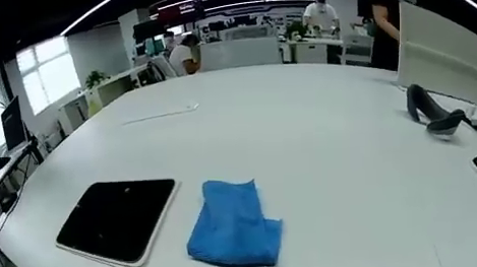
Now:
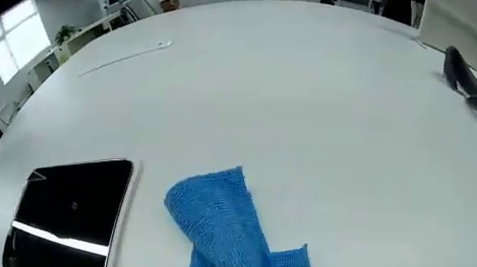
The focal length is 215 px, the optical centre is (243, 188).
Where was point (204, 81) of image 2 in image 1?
[217, 136]
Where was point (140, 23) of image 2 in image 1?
[168, 83]
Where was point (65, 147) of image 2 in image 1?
[122, 171]
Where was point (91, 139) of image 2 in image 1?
[142, 167]
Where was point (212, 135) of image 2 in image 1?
[219, 167]
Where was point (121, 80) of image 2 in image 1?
[161, 132]
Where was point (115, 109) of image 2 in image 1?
[159, 150]
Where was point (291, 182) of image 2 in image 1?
[259, 188]
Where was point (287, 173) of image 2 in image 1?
[258, 183]
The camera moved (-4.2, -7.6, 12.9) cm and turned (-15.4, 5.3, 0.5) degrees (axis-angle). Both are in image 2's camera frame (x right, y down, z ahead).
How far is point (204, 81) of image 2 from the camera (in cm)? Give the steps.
Match in image 1: (217, 136)
Lens distortion: too large to triangulate
Depth ≈ 24.4 cm
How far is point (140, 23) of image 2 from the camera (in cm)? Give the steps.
Match in image 1: (168, 83)
Lens distortion: too large to triangulate
Depth ≈ 51.0 cm
